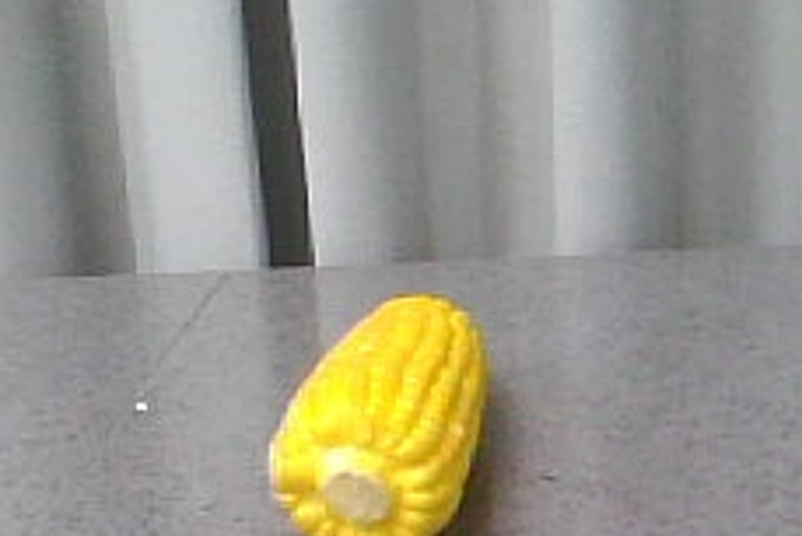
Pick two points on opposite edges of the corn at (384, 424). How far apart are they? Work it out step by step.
Real span ≈ 5.2 cm
Endpoints: (303, 383), (472, 468)
Span in pixels = sqrt((472 - 303)^2 + (468 - 383)^2) = 189 px
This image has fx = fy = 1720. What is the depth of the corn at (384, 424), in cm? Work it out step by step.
Depth = focal length * real span / span in pixels = 1720 * 5.2 / 189 = 47.3 cm
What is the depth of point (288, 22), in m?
0.767
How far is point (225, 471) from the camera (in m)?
0.530
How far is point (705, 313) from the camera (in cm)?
67.0
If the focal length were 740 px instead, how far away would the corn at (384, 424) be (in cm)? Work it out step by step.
Depth = focal length * real span / span in pixels = 740 * 5.2 / 189 = 20.4 cm
